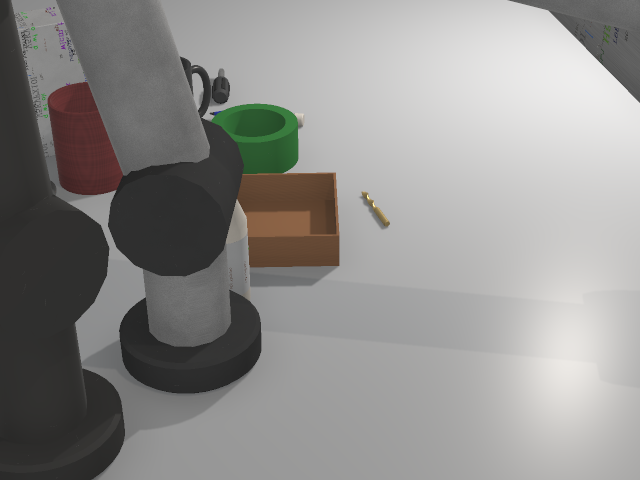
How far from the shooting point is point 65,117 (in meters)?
1.300

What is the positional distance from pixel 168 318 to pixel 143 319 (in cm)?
5.8

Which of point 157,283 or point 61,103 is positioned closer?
point 157,283

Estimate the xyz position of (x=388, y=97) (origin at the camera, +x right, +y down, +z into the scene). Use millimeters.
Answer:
(93, -193, 1566)

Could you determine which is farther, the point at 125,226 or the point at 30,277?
the point at 125,226

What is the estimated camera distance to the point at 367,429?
3.286ft

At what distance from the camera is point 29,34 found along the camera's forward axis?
134.5 cm

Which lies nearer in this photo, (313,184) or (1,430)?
(1,430)

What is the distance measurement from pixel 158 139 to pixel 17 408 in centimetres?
24.2

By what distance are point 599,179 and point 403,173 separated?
23.1 centimetres

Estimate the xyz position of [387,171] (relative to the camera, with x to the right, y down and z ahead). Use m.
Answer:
(0.081, -0.082, 1.391)

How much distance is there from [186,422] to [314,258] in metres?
0.269

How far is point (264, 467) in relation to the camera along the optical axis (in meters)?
0.963

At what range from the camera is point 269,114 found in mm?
1430

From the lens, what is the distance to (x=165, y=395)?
1.043 m

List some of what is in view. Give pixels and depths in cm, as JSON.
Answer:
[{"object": "mug", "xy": [82, 142], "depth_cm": 131.3}]

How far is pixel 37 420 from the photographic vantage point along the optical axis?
0.926 metres

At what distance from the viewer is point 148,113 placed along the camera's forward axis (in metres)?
0.925
